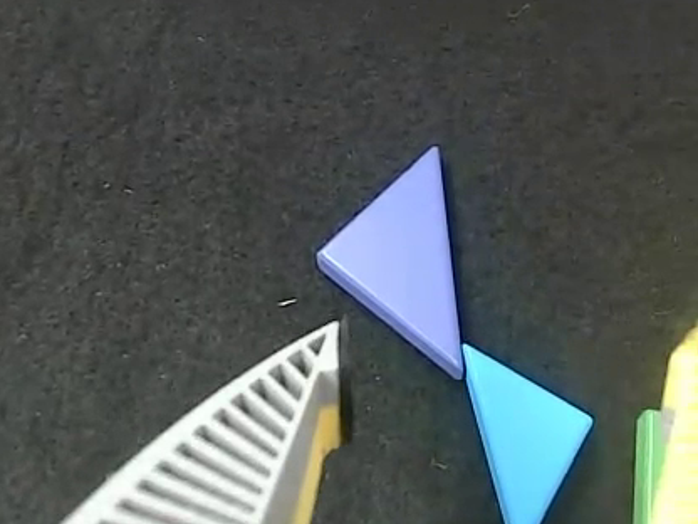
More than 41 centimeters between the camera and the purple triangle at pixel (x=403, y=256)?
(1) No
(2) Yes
(1)
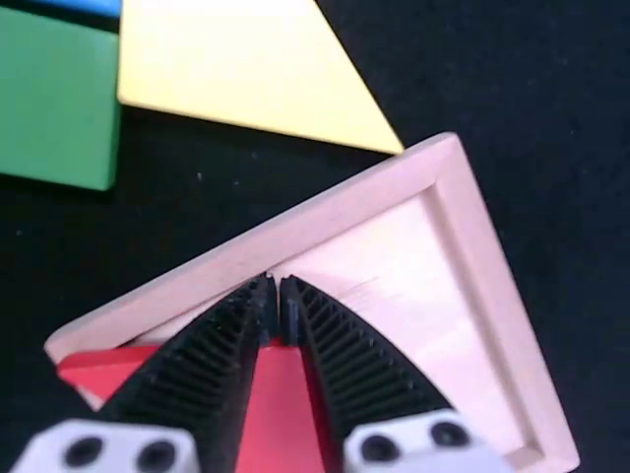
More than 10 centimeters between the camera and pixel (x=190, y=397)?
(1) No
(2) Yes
(1)
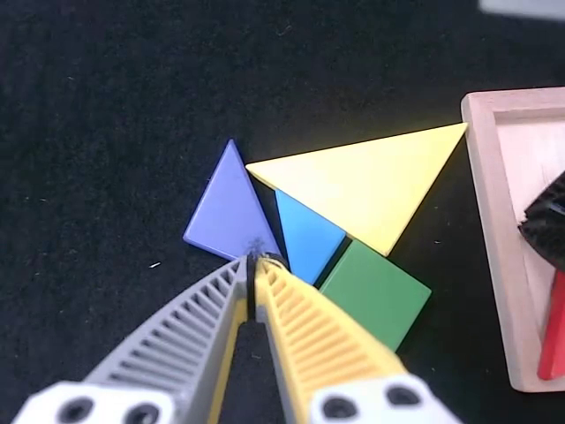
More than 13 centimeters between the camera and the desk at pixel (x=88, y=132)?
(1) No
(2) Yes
(2)
